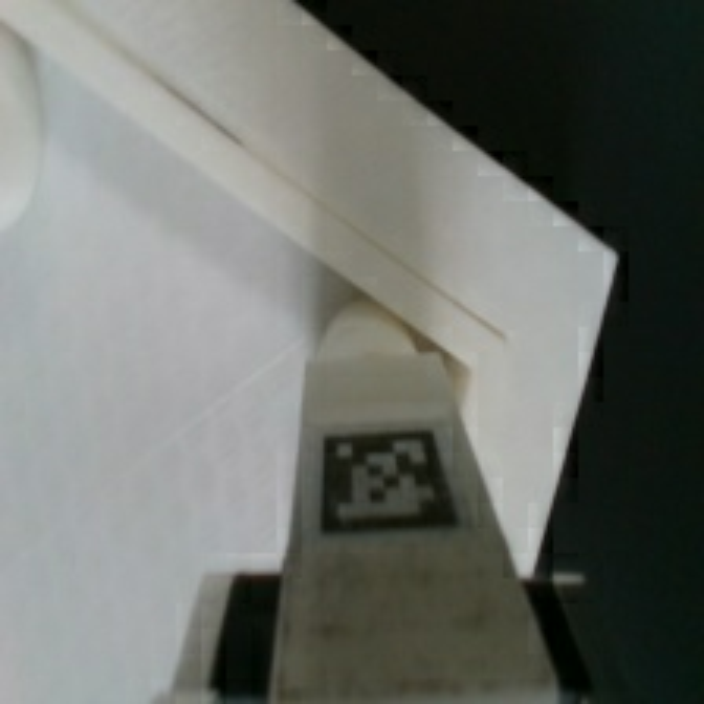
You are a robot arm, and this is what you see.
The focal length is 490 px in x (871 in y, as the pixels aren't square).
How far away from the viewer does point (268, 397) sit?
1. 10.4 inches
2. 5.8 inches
2

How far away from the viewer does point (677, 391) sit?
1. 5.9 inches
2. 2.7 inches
1

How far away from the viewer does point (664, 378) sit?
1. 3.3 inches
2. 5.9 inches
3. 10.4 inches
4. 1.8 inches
2

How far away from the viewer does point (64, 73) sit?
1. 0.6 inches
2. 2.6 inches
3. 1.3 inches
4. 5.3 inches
4

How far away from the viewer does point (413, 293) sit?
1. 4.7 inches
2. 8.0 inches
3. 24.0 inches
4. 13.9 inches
1

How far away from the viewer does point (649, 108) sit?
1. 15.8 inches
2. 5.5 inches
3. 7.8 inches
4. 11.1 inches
2

